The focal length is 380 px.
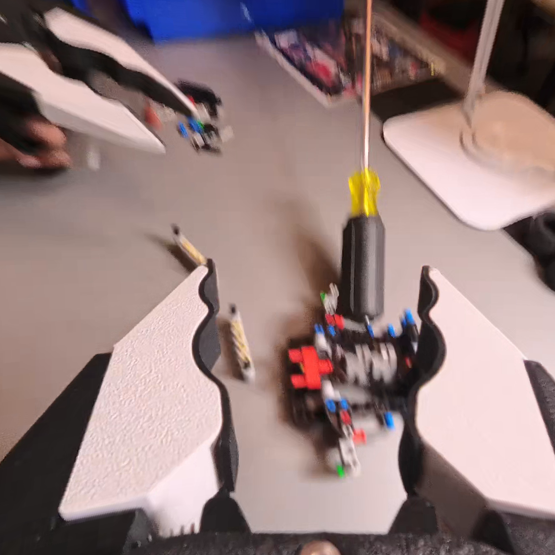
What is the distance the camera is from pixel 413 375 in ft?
0.734

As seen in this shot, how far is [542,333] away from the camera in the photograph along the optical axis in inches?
10.56

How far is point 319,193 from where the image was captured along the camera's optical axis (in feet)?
1.159

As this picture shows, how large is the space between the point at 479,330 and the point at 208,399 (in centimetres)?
6.8

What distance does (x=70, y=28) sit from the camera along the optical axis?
271 millimetres

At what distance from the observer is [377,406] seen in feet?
0.718

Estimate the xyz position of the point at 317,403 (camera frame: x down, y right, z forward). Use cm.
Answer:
(7.6, 2.6, 22.0)

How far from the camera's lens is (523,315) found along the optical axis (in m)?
0.278

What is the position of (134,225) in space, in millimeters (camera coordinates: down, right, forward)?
(-39, -111, 325)

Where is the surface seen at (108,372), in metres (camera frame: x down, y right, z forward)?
(0.022, -0.036, 0.088)

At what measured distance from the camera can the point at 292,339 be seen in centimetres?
26.4

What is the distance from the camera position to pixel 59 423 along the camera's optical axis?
7.7cm

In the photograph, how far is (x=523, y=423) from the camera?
6.6cm
